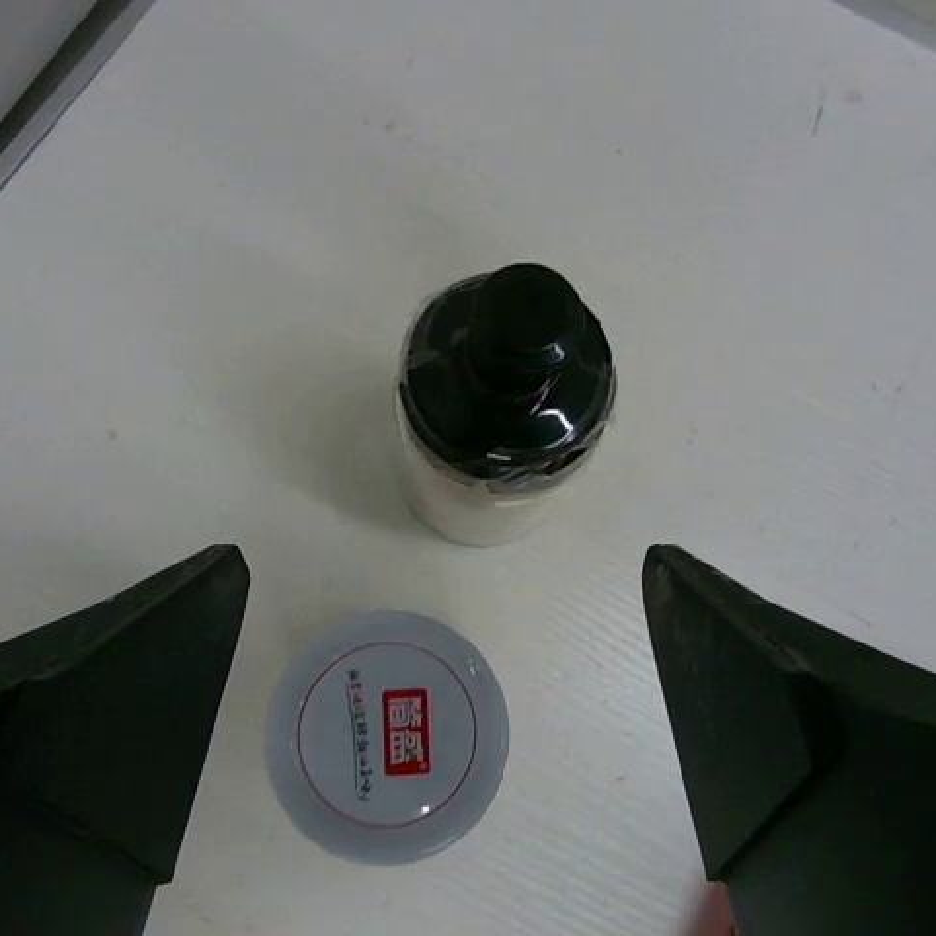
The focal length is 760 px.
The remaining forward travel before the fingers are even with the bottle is 46 millimeters.
